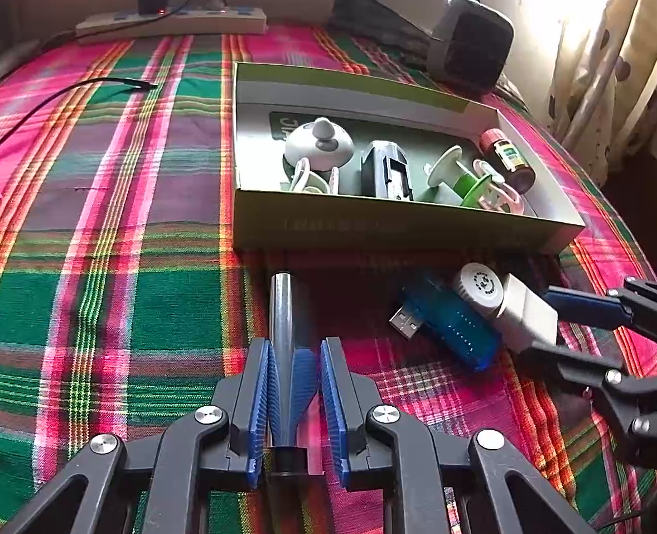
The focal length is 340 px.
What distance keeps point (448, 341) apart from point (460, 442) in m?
0.07

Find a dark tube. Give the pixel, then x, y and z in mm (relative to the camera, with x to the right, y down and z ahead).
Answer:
(283,321), at (-16, 19, 118)

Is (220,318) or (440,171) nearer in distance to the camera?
(220,318)

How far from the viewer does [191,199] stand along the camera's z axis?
6.49 inches

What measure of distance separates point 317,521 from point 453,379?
0.08 m

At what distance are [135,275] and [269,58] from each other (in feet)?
0.91

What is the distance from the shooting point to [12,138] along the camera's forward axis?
0.524 ft

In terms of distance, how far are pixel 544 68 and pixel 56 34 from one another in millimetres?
938

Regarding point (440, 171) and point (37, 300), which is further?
point (440, 171)

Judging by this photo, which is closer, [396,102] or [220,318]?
[220,318]

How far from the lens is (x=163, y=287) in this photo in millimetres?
133

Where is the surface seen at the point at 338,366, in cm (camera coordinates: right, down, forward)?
(0.3, 3.0, 10.1)

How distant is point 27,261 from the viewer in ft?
0.39

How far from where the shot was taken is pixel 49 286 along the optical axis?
0.12 meters

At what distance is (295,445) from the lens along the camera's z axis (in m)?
0.10

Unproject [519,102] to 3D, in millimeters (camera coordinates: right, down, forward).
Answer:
(340, -278, 482)

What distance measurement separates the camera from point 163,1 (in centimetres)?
31.0

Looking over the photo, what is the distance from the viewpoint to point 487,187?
20.1 centimetres

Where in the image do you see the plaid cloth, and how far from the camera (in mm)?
[68,271], 123 mm
